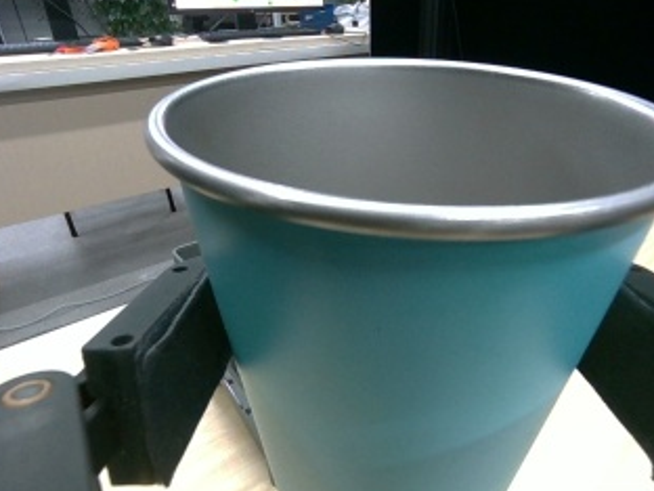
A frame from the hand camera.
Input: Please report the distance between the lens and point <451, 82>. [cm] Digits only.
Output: 11.3
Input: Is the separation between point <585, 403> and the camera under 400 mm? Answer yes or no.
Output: Yes.
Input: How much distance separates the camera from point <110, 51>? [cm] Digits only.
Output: 137.8
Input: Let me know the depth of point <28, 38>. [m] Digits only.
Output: 3.759
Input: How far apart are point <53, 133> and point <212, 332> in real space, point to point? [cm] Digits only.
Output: 147.4
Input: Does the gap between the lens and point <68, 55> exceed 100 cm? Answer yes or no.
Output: Yes.
